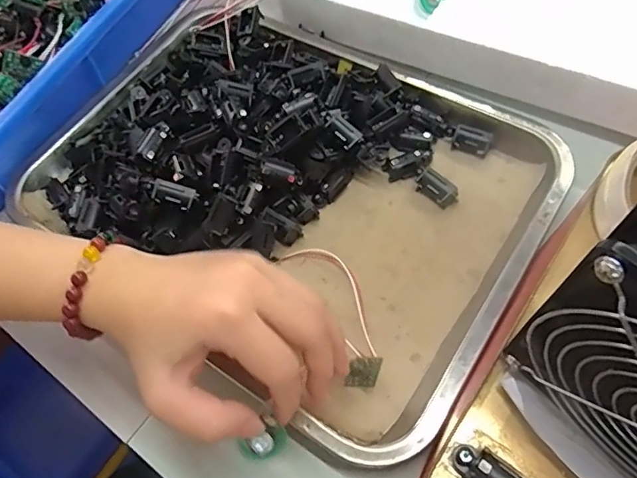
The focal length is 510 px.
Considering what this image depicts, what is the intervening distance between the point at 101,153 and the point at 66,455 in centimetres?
63.1

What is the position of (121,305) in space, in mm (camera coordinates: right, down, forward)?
(-98, 33, 254)

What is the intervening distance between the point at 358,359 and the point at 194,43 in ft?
0.939

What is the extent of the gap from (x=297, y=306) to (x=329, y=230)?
0.385 ft

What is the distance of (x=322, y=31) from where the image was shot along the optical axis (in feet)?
1.440

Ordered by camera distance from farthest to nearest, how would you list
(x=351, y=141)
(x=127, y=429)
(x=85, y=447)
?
(x=85, y=447), (x=351, y=141), (x=127, y=429)

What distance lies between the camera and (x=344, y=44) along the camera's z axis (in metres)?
0.434

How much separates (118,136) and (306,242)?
0.545ft

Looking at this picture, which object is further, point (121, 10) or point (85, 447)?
point (85, 447)

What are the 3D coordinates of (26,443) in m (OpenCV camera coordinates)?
(-0.464, 0.325, 0.812)

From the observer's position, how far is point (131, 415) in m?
0.314

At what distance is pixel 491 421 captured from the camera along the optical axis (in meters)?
0.237

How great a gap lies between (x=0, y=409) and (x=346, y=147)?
0.806 meters

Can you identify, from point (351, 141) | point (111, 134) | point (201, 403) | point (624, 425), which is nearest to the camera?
point (624, 425)

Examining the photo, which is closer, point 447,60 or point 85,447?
point 447,60

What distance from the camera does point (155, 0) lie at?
0.450 metres

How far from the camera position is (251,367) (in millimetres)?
243

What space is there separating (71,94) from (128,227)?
14.7 centimetres

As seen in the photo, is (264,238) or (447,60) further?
(447,60)

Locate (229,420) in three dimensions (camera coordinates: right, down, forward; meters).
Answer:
(-0.042, 0.086, 0.245)

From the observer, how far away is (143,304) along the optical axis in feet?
0.823

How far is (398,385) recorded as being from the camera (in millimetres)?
307

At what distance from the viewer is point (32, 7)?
1.337ft
